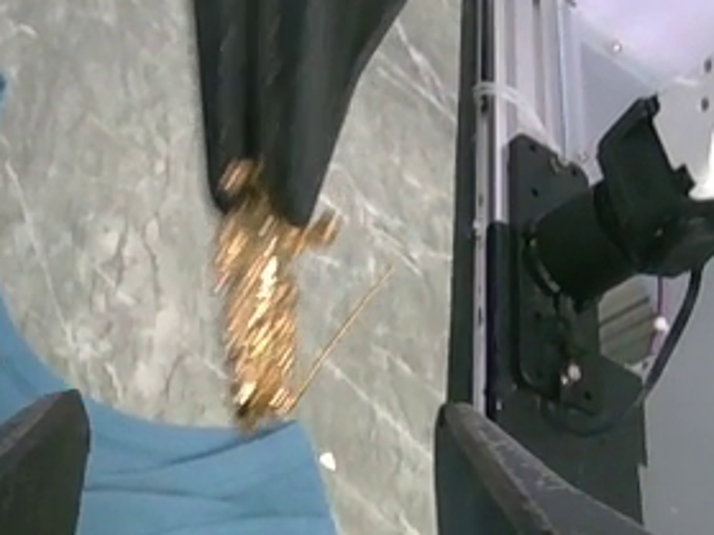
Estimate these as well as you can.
**Range to the spot at pixel [597, 359]?**
Around 25.3 inches

**Nearer to camera: the spot at pixel [262, 85], or the spot at pixel [497, 116]?**
The spot at pixel [262, 85]

**Which is farther from the spot the photo was taken from, the spot at pixel [14, 321] or the spot at pixel [267, 341]?**
The spot at pixel [14, 321]

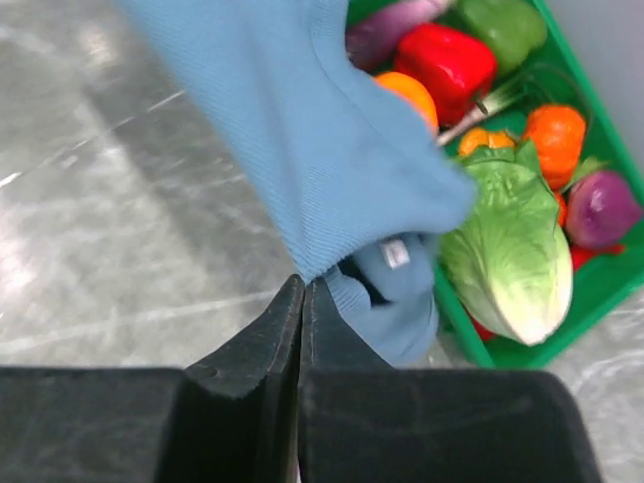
**Range to the spot at pixel [323, 282]?**
Around 5.4 inches

**Nearer to camera: the spot at pixel [291, 202], or the spot at pixel [20, 389]?**
The spot at pixel [20, 389]

**Which is farther from the spot the photo was taken from, the spot at pixel [623, 332] or the spot at pixel [399, 43]?**
The spot at pixel [623, 332]

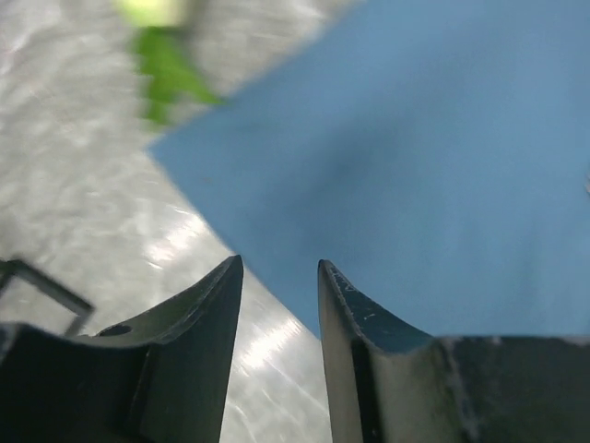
**Range to the spot at pixel [171, 22]?**
Around 8.9 inches

**Nearer to camera: the spot at pixel [178, 354], or the spot at pixel [182, 111]?**
The spot at pixel [178, 354]

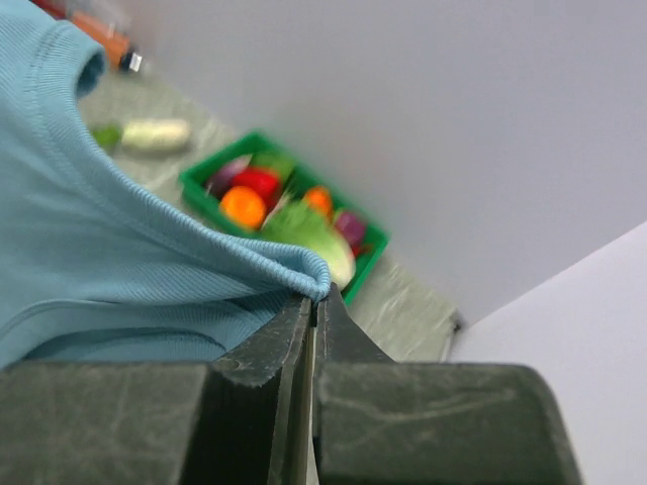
**Range to the spot at pixel [133, 215]?**
Around 5.4 inches

